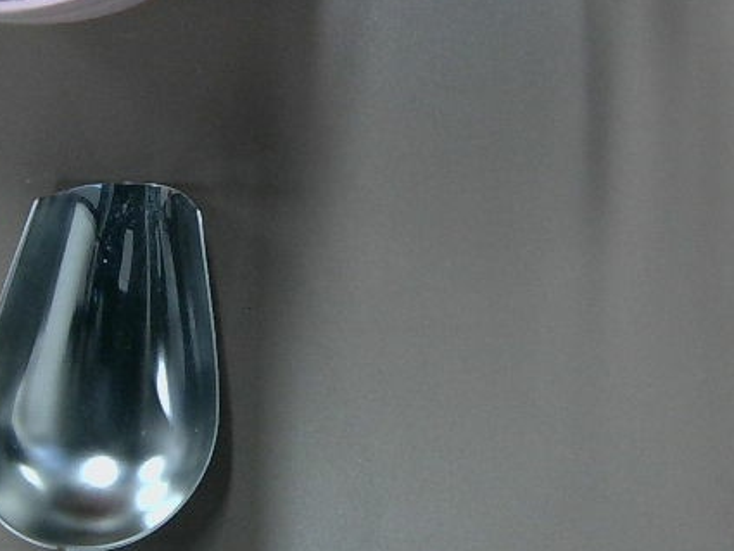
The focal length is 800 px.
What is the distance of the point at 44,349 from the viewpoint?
0.321 metres

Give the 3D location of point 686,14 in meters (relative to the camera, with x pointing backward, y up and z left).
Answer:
(-0.350, 0.115, -0.141)

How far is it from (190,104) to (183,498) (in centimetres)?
16.7

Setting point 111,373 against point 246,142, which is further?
point 246,142

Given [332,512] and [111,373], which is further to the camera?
[332,512]

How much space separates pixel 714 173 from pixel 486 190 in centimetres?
10.0

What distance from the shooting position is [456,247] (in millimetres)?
350

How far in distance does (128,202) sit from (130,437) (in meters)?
0.098

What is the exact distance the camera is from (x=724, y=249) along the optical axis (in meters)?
0.350

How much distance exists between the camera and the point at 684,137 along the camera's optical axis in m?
0.350

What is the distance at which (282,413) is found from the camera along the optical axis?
0.350 m

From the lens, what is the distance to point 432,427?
1.151 feet

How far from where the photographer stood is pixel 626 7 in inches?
13.77

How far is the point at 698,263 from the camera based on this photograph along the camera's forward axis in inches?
13.80

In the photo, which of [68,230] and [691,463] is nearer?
[68,230]

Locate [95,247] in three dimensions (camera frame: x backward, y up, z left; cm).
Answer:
(-33.1, 1.2, 11.3)

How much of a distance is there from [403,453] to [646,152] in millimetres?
170

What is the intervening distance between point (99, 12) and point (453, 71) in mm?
149

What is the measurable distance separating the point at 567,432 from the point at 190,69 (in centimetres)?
22.9

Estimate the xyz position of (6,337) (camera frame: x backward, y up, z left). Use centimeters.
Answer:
(-32.1, -2.5, 14.5)

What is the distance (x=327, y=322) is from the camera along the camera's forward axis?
350mm
